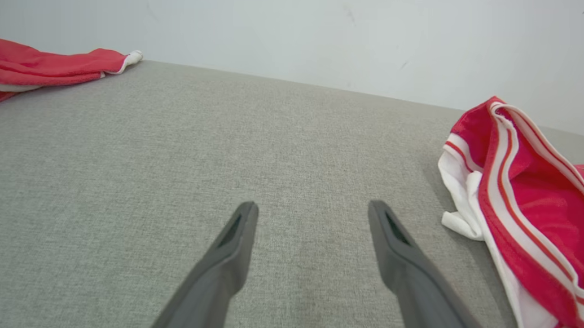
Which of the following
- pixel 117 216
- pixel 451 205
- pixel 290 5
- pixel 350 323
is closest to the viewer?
pixel 350 323

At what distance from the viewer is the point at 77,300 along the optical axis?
142mm

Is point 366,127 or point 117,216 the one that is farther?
point 366,127

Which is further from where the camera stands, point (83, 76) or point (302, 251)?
point (83, 76)

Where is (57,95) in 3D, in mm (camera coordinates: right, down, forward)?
(-241, -71, 288)

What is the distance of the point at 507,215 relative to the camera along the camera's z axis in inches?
7.05

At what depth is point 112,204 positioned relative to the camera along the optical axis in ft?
0.606

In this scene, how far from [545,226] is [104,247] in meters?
0.303

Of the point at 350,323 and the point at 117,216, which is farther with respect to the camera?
the point at 117,216

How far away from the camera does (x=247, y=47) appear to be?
2.065ft

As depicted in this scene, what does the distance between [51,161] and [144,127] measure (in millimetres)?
72

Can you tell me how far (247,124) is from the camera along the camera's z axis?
27.9cm

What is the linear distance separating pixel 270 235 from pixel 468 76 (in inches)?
28.92

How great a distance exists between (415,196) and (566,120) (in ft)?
3.080

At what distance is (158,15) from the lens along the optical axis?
0.591 m

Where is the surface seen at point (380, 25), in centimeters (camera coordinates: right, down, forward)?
(19.5, -30.9, 60.5)

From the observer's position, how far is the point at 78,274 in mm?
151

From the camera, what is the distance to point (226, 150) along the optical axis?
0.789 ft

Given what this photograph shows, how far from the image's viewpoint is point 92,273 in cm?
15.2

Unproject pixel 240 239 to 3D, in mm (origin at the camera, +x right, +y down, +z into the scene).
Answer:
(-16, 23, 85)

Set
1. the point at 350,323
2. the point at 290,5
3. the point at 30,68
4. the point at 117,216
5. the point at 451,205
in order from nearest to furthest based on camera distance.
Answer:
the point at 350,323
the point at 117,216
the point at 451,205
the point at 30,68
the point at 290,5

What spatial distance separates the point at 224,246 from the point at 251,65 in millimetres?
629

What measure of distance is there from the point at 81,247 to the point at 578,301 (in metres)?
0.276
